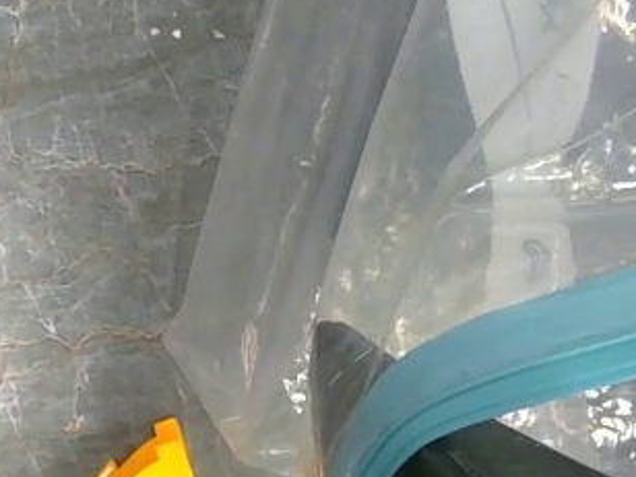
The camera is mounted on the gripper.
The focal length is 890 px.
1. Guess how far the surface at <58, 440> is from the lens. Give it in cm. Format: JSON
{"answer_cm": 28.2}
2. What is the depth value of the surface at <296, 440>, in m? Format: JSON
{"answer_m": 0.298}
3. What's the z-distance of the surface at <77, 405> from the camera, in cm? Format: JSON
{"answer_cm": 28.3}
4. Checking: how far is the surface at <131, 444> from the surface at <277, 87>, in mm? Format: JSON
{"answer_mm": 126}
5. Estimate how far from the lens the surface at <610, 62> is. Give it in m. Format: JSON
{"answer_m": 0.312}
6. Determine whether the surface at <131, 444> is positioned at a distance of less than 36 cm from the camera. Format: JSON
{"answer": true}
